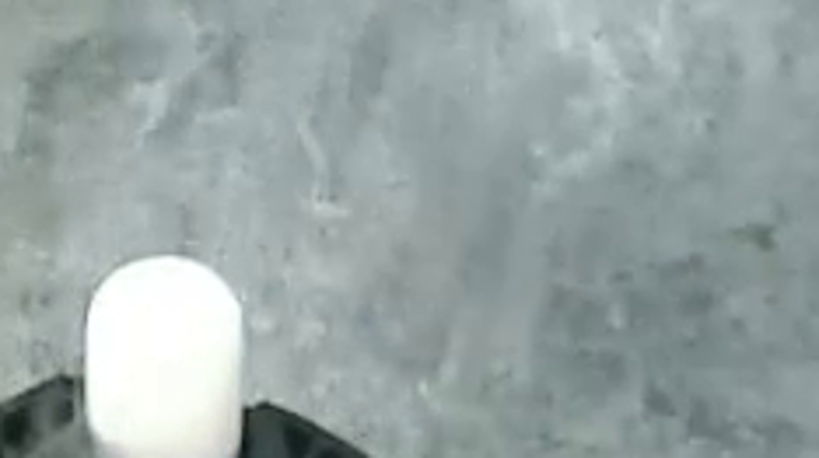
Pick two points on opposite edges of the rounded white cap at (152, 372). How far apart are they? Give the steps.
Real size ≈ 1.2 cm
Opposite edges: (85, 372), (239, 372)
Apparent size = 239 - 85 = 154 px
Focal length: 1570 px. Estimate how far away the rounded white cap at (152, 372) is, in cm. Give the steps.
Distance from the camera = focal length × real size / apparent size = 1570 × 1.2 / 154 = 12.2 cm
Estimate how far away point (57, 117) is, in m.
0.204
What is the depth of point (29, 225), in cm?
20.4
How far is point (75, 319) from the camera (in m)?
0.205
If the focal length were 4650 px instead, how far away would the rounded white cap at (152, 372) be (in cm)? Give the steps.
Distance from the camera = focal length × real size / apparent size = 4650 × 1.2 / 154 = 36.2 cm
